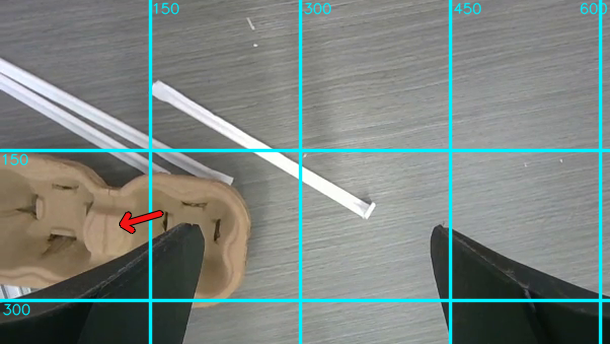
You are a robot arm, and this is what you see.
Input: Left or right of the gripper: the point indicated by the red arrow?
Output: left
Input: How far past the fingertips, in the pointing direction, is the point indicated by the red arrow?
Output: about 8.8 centimeters
